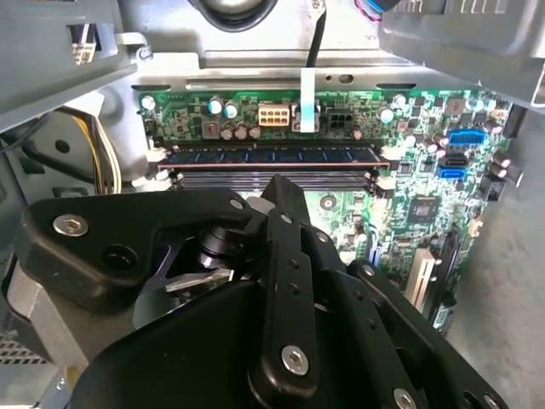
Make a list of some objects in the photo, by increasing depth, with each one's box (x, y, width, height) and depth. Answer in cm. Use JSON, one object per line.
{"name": "metal computer case", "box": [379, 0, 166, 111], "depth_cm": 9.5}
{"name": "black cable", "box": [306, 9, 21, 59], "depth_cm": 18.8}
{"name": "black cable", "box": [188, 0, 90, 33], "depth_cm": 19.6}
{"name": "black cable", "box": [33, 107, 74, 87], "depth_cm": 21.5}
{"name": "green motherboard", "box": [139, 90, 374, 200], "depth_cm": 21.5}
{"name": "black cable", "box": [0, 112, 50, 42], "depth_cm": 22.6}
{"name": "black cable", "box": [88, 116, 25, 78], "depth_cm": 23.6}

